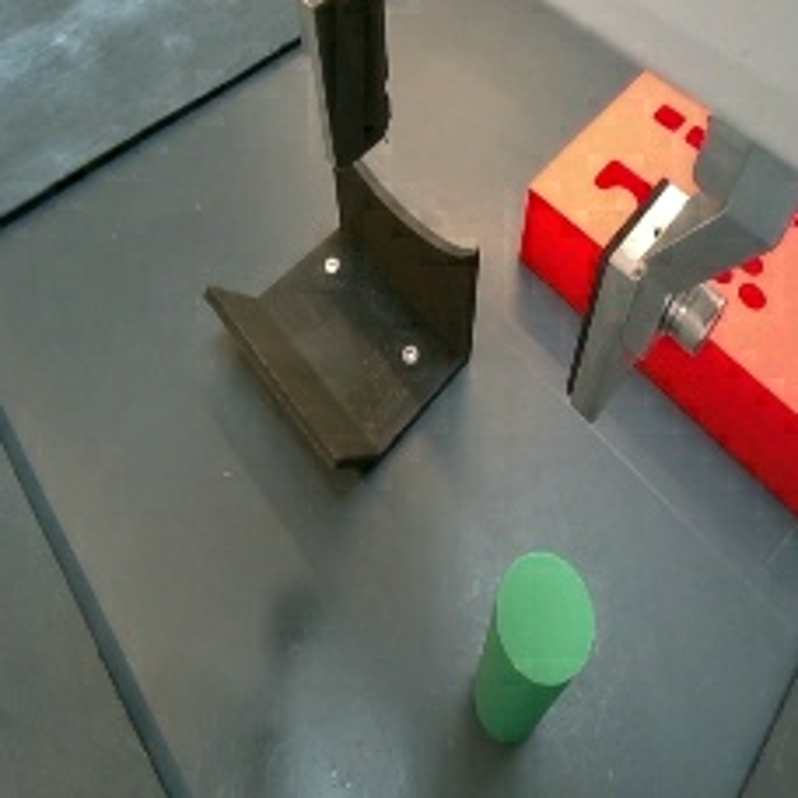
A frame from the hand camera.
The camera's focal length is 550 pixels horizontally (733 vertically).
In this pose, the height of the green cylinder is 3.9in.
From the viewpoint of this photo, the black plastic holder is 13.7in away.
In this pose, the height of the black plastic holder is 2.4in.
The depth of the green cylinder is 7.0in.
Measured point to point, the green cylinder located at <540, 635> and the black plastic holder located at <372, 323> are 8.0in apart.
